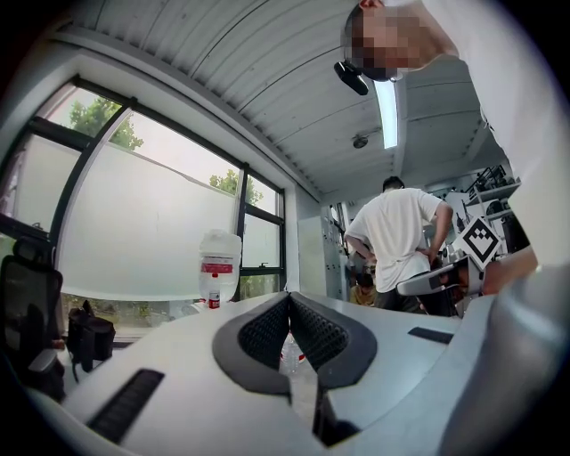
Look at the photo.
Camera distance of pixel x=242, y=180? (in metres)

Around 1.749 metres.

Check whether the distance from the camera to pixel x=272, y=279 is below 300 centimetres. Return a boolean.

True

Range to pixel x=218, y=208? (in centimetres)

145.4 centimetres, roughly.

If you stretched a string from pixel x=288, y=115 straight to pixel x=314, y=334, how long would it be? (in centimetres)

Estimated: 204.2 centimetres.

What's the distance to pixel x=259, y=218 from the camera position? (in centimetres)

It's 193.7 centimetres away.

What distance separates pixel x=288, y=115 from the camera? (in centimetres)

That's 144.2 centimetres.

